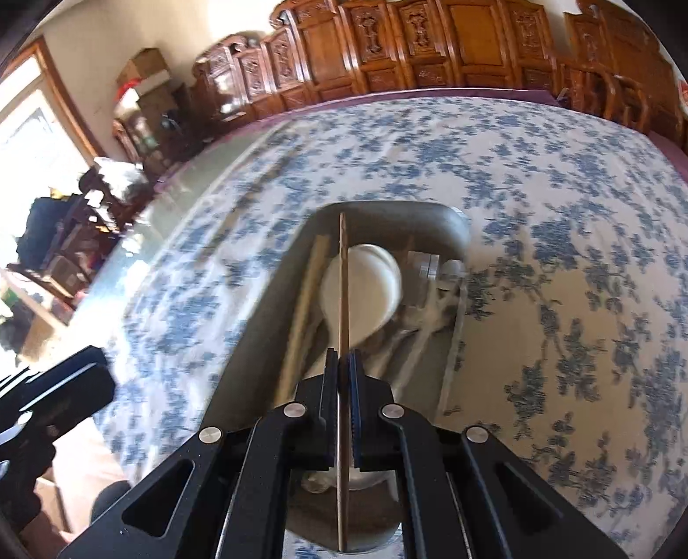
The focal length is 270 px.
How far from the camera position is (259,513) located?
3.9 centimetres

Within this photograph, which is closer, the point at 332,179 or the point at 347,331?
the point at 347,331

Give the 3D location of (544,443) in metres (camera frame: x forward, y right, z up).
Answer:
(0.105, 0.121, -0.096)

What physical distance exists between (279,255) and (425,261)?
0.506 feet

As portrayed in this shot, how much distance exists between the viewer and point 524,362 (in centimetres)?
14.1

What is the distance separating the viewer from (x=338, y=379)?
10.1 centimetres

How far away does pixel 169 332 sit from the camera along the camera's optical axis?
0.261 metres

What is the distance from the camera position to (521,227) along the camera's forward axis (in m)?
0.206

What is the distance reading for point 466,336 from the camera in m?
0.167

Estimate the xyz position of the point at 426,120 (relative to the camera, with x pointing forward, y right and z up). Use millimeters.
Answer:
(401, 144, 281)

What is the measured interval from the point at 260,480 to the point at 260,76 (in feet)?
5.560

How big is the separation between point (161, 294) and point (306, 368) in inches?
10.86

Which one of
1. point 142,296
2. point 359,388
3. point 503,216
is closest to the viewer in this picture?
point 359,388

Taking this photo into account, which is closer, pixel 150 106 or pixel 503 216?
pixel 503 216

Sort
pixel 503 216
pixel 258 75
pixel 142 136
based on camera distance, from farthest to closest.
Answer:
pixel 142 136
pixel 258 75
pixel 503 216

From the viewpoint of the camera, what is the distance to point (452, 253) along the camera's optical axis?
19.5cm

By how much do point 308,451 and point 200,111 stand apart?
2100 mm

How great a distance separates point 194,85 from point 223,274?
6.241 ft

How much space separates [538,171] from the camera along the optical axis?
0.245m

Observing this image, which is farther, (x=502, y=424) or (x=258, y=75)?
(x=258, y=75)

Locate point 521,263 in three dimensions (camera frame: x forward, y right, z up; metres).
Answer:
(0.185, 0.144, 0.015)

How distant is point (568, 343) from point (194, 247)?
1.471ft

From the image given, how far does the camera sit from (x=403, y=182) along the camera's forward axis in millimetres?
294
